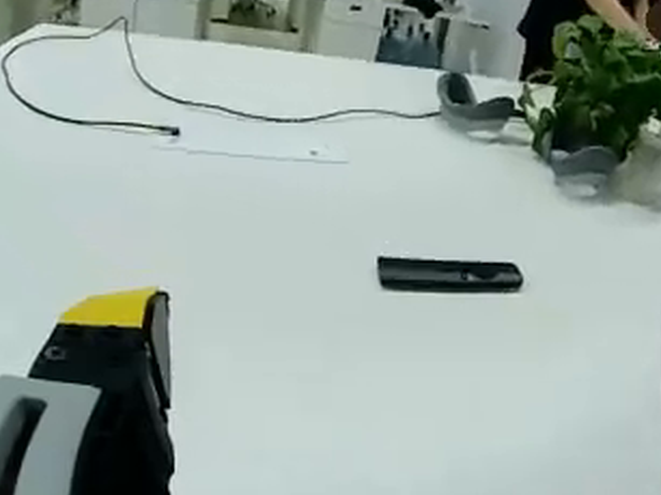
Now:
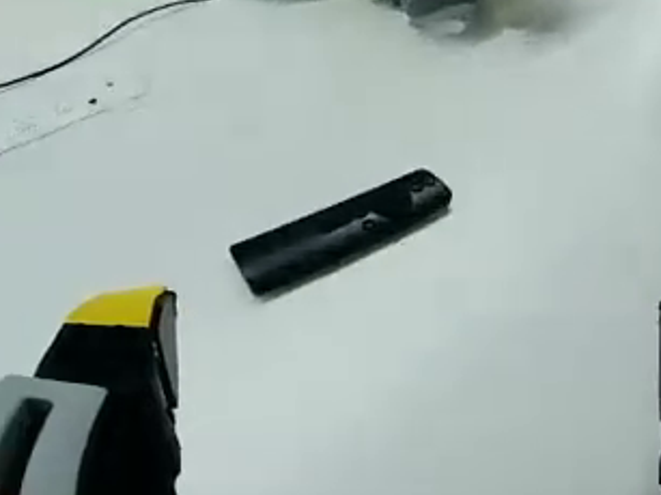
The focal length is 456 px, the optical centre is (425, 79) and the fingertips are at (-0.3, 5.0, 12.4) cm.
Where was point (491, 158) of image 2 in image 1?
[574, 279]
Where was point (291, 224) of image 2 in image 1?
[420, 260]
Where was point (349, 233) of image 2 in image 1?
[451, 277]
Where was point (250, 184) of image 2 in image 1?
[403, 236]
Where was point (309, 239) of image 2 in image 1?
[427, 271]
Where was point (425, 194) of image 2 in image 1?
[507, 276]
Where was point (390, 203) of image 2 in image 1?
[483, 272]
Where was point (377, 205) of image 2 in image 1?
[475, 270]
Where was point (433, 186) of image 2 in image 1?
[515, 274]
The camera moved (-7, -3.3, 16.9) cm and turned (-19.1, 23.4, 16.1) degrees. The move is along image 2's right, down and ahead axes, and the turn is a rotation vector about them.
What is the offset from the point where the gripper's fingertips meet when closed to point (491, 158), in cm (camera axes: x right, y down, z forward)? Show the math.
Match in image 1: (574, 279)
Lens distortion: too large to triangulate
Estimated depth ~ 36.0 cm
Right of the camera ~ 5.4 cm
Down from the camera ~ 6.3 cm
Offset = (right, down, depth) - fingertips = (5.4, 6.3, 36.0) - (-0.3, 5.0, 12.4) = (5.7, 1.3, 23.6) cm
Between the fingers? no
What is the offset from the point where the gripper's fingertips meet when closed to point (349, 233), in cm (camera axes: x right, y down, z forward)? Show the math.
Match in image 1: (451, 277)
Lens distortion: too large to triangulate
Estimated depth ~ 26.1 cm
Right of the camera ~ -4.5 cm
Down from the camera ~ 9.3 cm
Offset = (right, down, depth) - fingertips = (-4.5, 9.3, 26.1) - (-0.3, 5.0, 12.4) = (-4.2, 4.3, 13.7) cm
Between the fingers? no
